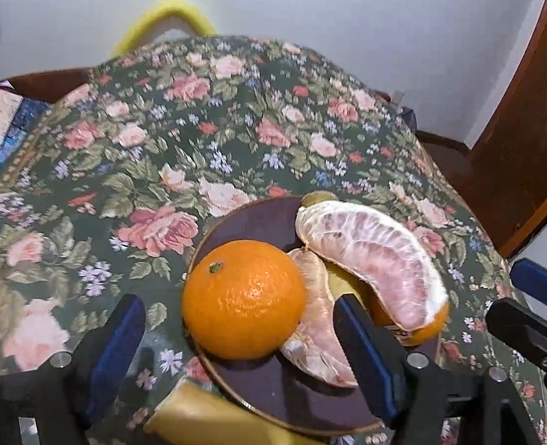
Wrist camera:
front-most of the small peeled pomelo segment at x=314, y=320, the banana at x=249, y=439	The banana
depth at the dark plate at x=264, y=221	24.5 centimetres
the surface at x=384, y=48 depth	133.7 centimetres
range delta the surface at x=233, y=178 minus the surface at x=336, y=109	-16.2 centimetres
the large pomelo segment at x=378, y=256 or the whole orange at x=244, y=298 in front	The whole orange
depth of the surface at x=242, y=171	32.4 centimetres
